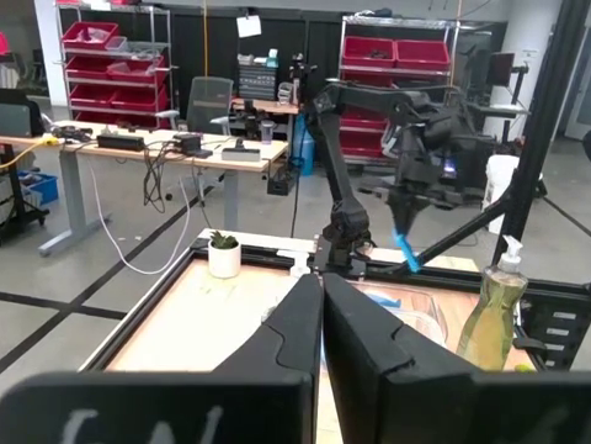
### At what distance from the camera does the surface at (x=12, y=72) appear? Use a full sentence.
The surface at (x=12, y=72) has a depth from the camera of 2.55 m.

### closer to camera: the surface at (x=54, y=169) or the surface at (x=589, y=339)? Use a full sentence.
Between the surface at (x=54, y=169) and the surface at (x=589, y=339), the lens is nearest to the surface at (x=589, y=339).

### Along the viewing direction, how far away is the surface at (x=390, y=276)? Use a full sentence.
The surface at (x=390, y=276) is at a depth of 0.95 m.

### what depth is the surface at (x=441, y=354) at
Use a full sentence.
The surface at (x=441, y=354) appears at a camera distance of 0.06 m.

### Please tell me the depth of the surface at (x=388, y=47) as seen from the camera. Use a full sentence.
From the viewpoint of this photo, the surface at (x=388, y=47) is 4.36 m away.

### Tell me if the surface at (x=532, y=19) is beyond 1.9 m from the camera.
Yes

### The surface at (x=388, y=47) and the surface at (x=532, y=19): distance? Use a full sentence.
The distance of the surface at (x=388, y=47) from the surface at (x=532, y=19) is about 1.37 m.

